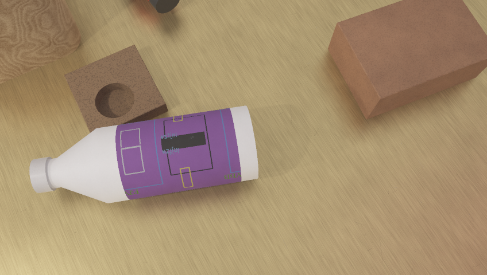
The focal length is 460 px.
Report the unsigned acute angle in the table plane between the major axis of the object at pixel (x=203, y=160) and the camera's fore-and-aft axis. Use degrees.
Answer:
77
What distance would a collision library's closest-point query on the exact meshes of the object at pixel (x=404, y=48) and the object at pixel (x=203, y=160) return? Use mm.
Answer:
115
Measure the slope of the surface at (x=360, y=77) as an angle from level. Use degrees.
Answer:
90
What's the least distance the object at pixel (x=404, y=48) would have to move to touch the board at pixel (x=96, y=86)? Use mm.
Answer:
181
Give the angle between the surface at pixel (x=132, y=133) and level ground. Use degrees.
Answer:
23
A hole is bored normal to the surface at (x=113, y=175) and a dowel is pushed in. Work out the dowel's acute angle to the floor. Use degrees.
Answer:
54
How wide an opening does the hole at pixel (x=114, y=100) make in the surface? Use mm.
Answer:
38
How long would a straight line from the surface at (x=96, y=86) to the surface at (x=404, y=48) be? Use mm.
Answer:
298
